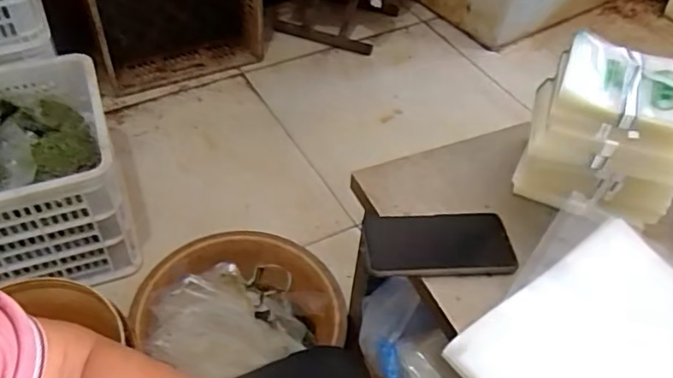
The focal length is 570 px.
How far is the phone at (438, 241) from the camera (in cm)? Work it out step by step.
Edge pixels: (359, 246), (511, 244)
True size across the line of sight ≈ 16.2 cm
Size in pixels = √((511 - 359)² + (246 - 244)²) = 152 px
Distance from the camera = focal length · true size / size in pixels = 570 · 16.2 / 152 = 60.8 cm
